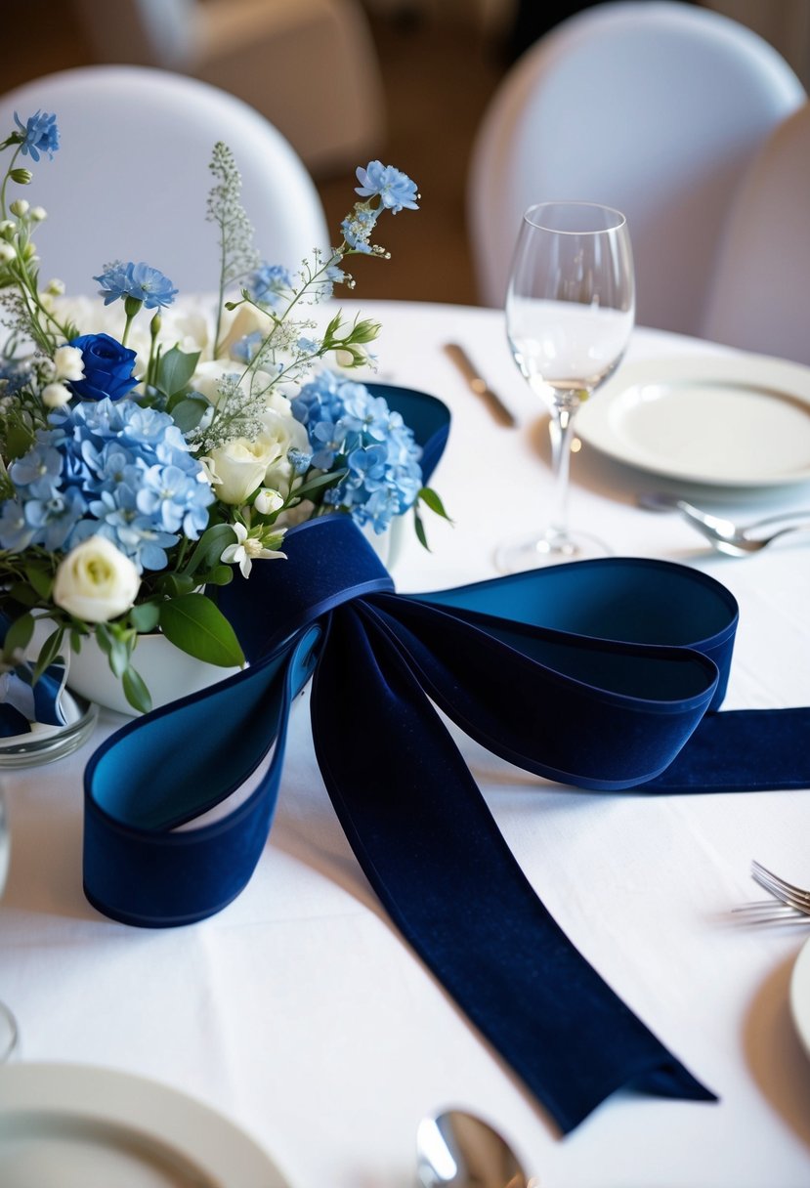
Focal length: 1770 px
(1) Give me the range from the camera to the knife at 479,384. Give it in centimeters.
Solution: About 123.3 centimeters.
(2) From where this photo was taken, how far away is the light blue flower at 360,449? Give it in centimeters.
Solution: It's about 87.9 centimeters away.
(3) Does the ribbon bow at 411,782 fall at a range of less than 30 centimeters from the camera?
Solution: no
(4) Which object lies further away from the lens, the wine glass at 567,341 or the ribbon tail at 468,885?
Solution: The wine glass sits farther back.
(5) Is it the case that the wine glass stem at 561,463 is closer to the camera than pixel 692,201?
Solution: yes
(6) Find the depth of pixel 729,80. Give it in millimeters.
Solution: It's 1601 millimeters away.
